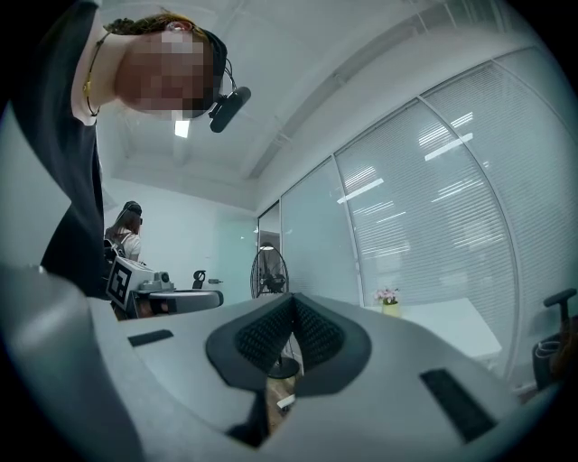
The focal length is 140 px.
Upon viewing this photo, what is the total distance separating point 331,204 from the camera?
4.300 feet

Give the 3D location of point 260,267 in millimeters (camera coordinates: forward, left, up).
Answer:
(1483, 343, -442)

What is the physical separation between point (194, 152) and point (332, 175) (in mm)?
2678

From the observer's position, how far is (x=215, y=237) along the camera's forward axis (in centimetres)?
217.3

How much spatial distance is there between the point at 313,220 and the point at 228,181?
2184 mm

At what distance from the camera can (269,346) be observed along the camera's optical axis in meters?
0.068

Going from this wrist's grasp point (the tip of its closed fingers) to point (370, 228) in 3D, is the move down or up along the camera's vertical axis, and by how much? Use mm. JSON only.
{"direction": "up", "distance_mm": 50}

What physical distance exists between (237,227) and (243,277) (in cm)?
91.2

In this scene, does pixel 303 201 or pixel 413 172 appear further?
pixel 303 201

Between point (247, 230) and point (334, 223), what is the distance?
180.1cm

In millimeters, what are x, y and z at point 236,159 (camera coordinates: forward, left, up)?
(2547, 1140, 1439)

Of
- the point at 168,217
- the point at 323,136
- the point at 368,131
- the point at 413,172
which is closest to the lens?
the point at 413,172

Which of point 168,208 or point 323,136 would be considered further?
point 168,208

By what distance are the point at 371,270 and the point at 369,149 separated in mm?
1045

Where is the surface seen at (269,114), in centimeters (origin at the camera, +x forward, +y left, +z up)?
(172.3, 33.0, 175.9)

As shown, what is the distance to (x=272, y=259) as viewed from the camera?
1.427 metres

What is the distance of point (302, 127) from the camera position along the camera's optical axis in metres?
1.938

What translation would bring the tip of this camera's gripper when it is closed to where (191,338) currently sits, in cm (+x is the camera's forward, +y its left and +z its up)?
(-6.4, 3.8, 0.3)

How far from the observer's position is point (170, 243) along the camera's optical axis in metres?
1.738

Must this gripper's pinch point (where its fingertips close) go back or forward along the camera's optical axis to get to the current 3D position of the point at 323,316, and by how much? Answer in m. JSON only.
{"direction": "back", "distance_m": 0.038}

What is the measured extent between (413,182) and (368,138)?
629 mm

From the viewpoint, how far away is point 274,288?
1.338 meters

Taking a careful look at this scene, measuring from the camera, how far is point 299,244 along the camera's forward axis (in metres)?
1.598

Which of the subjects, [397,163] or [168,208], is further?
[168,208]

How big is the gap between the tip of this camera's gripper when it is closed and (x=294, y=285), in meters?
1.572

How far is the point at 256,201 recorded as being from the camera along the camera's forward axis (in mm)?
2892

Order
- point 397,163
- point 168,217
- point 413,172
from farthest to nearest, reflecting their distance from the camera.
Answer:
1. point 168,217
2. point 397,163
3. point 413,172
